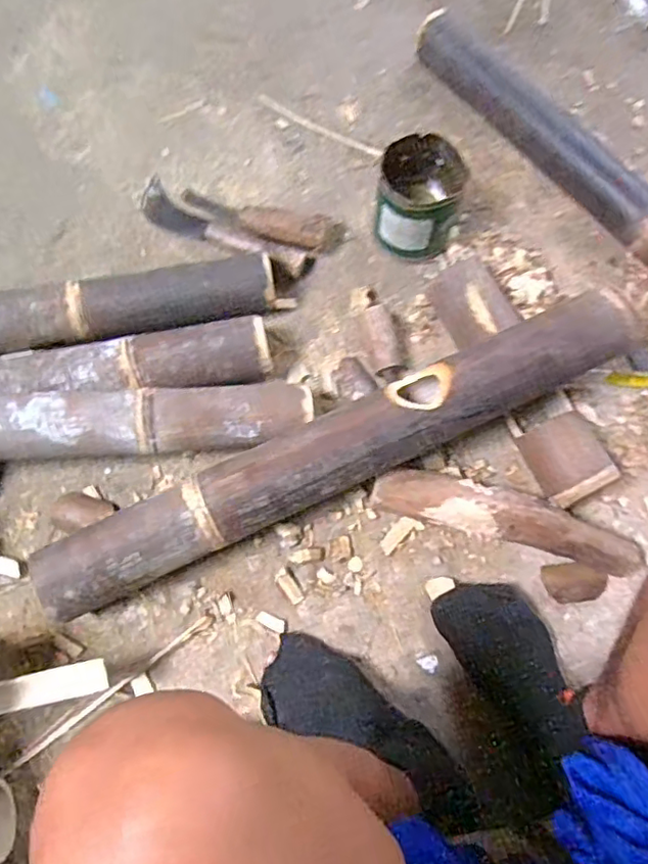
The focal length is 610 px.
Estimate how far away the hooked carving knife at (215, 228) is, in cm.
77.3
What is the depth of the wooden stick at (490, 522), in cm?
68.0
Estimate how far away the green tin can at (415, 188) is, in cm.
74.3
